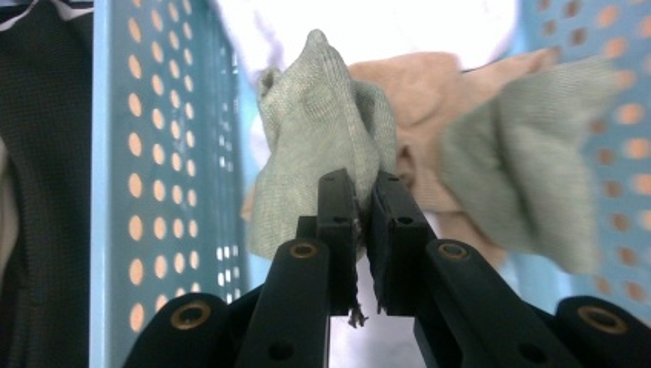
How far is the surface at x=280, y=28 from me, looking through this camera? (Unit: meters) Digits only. 0.186
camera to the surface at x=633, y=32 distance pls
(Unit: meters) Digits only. 0.136
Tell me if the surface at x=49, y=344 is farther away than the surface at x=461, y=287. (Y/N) Y
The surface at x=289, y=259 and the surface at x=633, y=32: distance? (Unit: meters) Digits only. 0.168
